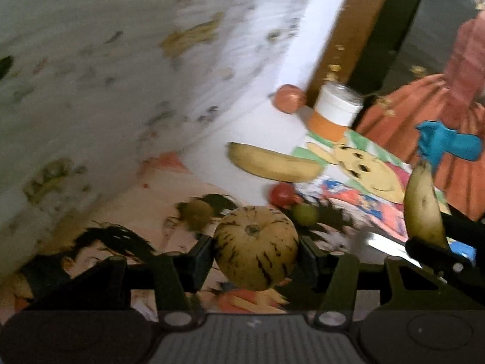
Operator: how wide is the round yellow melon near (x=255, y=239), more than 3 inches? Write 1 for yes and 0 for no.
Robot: 0
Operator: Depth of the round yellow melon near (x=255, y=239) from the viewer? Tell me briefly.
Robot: 5.2 inches from the camera.
